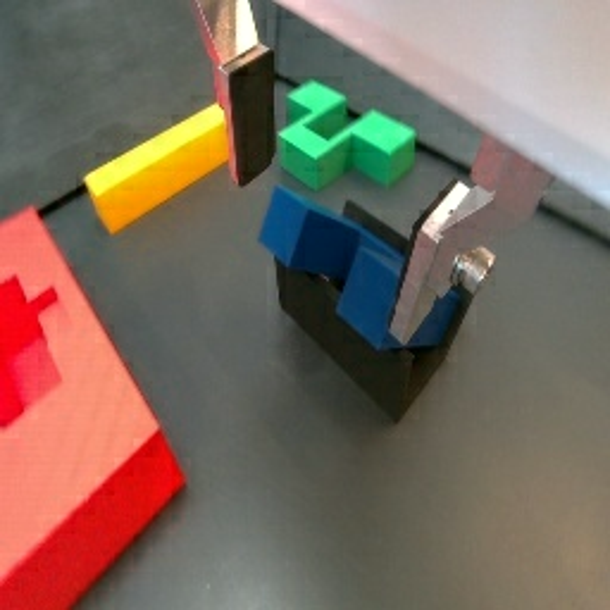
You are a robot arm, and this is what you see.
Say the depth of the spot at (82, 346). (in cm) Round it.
23 cm
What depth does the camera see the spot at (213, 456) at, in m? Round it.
0.24 m
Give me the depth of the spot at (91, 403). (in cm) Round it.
21 cm
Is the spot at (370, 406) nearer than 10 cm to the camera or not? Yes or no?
no
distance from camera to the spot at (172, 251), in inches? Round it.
14 in
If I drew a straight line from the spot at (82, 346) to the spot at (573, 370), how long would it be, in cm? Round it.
33 cm
